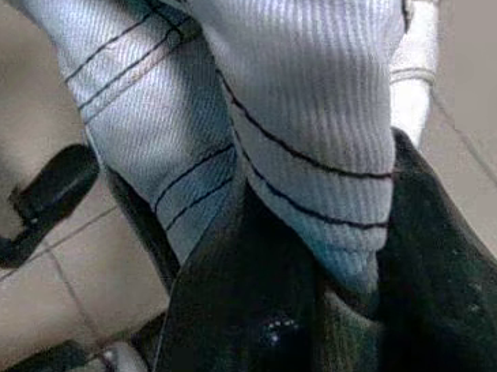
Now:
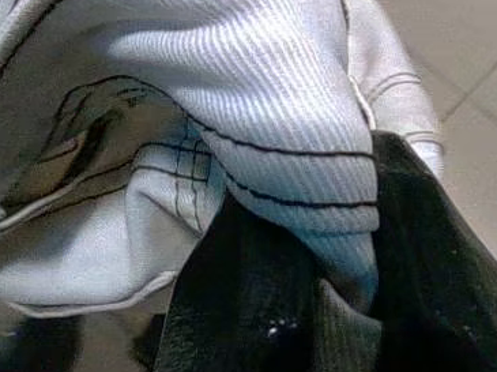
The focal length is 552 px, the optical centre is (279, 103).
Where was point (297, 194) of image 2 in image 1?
moved
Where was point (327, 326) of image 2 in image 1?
on the gripper
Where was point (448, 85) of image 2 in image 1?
hidden
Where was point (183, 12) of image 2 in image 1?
moved
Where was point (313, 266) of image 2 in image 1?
on the gripper
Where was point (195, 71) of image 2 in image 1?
moved
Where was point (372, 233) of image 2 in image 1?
on the gripper
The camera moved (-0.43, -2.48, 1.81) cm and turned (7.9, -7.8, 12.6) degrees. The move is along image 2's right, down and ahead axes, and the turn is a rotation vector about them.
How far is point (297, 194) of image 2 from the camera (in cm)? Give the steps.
In image 1: it moved, so can't triangulate
Depth by eye ≈ 6.0 cm
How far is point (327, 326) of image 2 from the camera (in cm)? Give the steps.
In image 1: it moves with the camera, so can't triangulate
Depth by eye ≈ 5.8 cm
